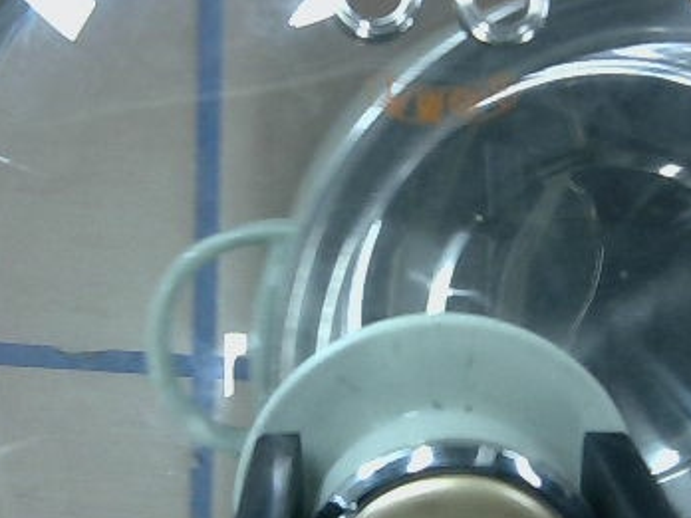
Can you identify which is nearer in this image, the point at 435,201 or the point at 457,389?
the point at 457,389

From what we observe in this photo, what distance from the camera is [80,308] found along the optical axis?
40.0 centimetres

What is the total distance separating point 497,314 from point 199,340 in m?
0.22

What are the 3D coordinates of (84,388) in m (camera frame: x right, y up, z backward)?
(-0.113, -0.056, -0.406)

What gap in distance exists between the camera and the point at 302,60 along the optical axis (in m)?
0.35

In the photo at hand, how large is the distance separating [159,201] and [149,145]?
0.077 feet

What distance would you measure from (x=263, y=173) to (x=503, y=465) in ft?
0.88

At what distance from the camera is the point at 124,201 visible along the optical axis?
39.0 centimetres

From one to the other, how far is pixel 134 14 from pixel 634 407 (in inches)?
9.81

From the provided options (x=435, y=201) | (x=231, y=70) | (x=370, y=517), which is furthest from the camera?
(x=231, y=70)

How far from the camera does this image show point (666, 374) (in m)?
0.21

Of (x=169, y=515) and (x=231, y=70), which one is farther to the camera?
(x=169, y=515)

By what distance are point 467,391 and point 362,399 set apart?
1.7cm

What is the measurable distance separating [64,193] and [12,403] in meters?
0.10

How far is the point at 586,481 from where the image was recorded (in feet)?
0.48

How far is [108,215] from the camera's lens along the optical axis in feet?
1.28

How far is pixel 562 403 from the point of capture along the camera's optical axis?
145 mm

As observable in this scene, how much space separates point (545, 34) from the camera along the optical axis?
187 mm

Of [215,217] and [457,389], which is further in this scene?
[215,217]

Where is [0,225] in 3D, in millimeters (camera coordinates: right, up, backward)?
(-143, 14, -393)

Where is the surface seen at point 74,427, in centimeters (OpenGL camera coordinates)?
(-11.8, -7.4, -40.8)

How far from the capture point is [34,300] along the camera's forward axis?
399 millimetres

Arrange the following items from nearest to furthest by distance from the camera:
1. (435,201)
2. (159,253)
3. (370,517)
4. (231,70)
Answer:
(370,517), (435,201), (231,70), (159,253)
